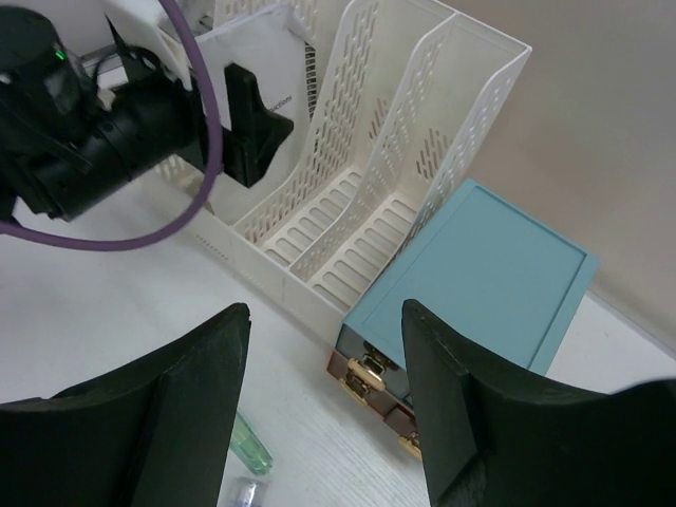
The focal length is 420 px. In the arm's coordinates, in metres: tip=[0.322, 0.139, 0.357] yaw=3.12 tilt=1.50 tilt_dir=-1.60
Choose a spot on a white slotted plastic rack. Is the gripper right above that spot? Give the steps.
White slotted plastic rack: pixel (420, 76)
Where the gripper would land: (286, 467)
Error right in the image ≈ 0.102 m
Error up in the image ≈ 0.321 m
Image right, in the arm's axes = (cos(yaw), sin(yaw)) = (cos(3.12), sin(3.12)) = (-1.000, 0.022)
Image up, in the arm's axes = (-sin(yaw), cos(yaw)) = (-0.022, -1.000)
Move = error right × image right + error up × image up = 0.102 × (-1.000, 0.022) + 0.321 × (-0.022, -1.000) = (-0.109, -0.319) m
Goal = tip + move = (0.322, 0.139) + (-0.109, -0.319) = (0.213, -0.180) m
Length of the move = √((-0.109)² + (-0.319)²) = 0.337 m
Lined up (within 0.02 m)? 0.337 ≥ 0.02, so no
